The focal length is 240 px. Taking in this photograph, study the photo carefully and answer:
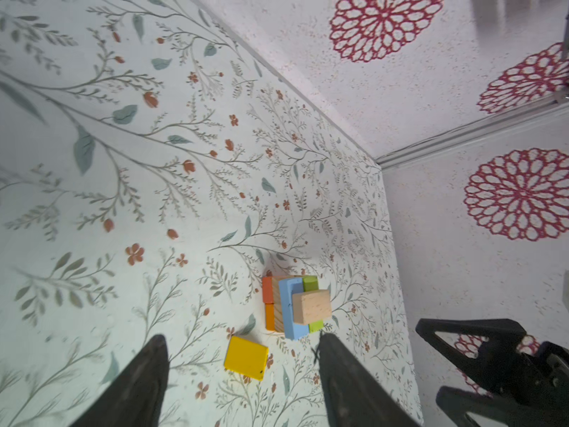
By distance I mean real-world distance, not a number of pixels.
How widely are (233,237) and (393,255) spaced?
584 millimetres

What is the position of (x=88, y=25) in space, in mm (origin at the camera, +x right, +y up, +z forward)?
(-183, 165, 196)

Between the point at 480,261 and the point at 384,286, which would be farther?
the point at 480,261

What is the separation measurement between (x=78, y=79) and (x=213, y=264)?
0.204m

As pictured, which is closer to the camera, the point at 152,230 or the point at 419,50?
the point at 152,230

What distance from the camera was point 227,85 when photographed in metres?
0.330

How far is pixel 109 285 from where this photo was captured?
17.3cm

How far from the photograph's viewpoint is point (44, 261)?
144 mm

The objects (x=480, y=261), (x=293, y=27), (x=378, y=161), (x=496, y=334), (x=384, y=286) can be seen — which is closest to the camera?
(x=496, y=334)

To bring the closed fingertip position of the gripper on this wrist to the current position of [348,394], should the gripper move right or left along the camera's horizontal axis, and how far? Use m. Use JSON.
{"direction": "right", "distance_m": 0.035}

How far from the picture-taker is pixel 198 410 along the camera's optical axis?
213mm

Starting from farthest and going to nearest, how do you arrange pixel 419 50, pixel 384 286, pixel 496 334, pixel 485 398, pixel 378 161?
pixel 378 161 → pixel 384 286 → pixel 419 50 → pixel 496 334 → pixel 485 398

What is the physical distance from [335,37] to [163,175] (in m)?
0.403

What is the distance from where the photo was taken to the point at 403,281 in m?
0.777

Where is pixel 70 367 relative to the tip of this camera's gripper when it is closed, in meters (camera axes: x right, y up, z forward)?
(-0.132, -0.051, 0.052)

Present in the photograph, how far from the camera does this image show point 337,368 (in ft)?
0.269

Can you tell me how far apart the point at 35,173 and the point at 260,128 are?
11.04 inches

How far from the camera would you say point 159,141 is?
231mm

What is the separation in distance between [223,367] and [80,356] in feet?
0.433

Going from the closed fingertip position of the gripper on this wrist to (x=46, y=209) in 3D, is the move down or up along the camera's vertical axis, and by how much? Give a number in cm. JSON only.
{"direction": "up", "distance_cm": 5.3}

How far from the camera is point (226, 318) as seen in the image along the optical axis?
25.5 cm

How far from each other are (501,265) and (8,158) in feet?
2.924

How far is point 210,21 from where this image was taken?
329 mm

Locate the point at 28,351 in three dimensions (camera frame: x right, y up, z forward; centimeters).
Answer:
(-16.5, -8.4, 13.0)

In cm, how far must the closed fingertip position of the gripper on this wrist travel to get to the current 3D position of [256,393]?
22.4

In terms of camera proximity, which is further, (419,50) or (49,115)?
(419,50)

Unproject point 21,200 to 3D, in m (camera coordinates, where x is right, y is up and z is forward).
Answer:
(-0.183, 0.008, 0.139)
